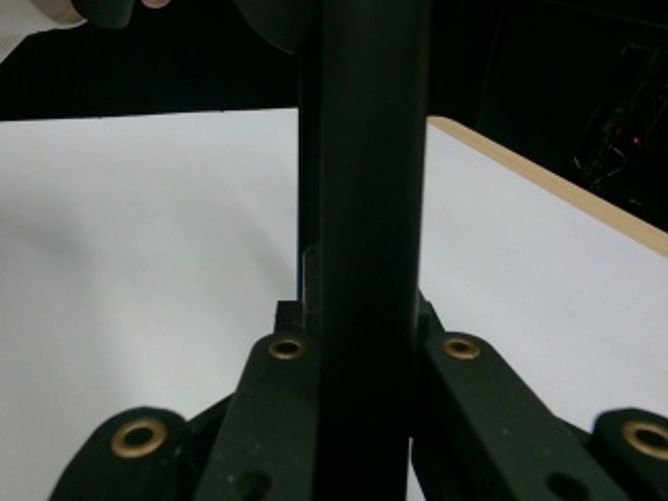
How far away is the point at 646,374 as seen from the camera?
0.261 metres

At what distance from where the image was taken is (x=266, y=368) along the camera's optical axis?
7.1cm

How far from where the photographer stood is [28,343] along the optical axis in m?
0.212

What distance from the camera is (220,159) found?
40.2 cm

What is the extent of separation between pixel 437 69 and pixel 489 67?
0.585ft

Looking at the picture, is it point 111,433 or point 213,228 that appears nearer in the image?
point 111,433

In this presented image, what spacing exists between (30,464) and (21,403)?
30 millimetres

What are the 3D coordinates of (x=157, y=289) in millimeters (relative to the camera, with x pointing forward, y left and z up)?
(256, 102, -22)

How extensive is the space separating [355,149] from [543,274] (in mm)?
311

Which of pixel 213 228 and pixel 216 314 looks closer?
pixel 216 314

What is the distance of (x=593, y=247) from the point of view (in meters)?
0.371

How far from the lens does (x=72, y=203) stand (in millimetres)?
314

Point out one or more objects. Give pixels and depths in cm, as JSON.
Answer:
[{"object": "bar", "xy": [370, 157], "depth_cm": 5.7}]

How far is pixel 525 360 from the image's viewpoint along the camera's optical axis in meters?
0.255

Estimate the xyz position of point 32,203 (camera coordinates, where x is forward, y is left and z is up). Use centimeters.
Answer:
(30.6, 21.2, 3.3)

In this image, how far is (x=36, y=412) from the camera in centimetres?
18.4

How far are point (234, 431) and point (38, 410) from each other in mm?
177

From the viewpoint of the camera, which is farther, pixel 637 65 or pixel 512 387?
pixel 637 65
